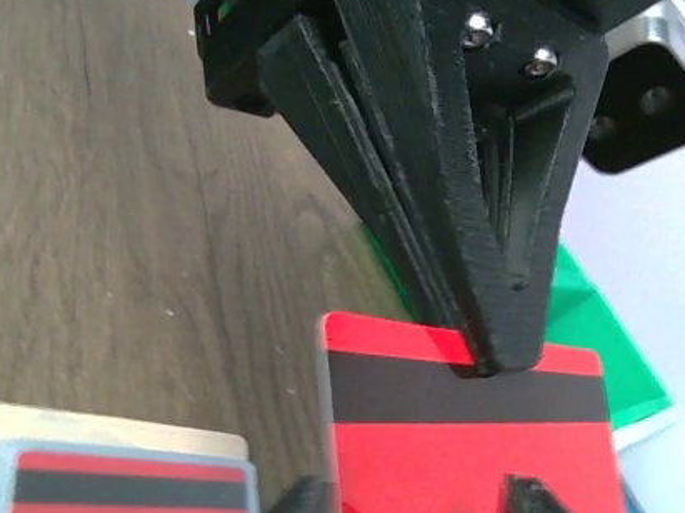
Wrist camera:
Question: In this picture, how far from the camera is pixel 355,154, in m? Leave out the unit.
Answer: 0.125

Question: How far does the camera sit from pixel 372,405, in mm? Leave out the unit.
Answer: 101

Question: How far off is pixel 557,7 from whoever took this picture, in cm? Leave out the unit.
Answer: 13.3

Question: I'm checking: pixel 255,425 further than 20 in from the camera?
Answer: No.

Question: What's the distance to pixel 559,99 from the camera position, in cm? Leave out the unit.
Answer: 14.2

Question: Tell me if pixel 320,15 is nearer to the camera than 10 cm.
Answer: No.

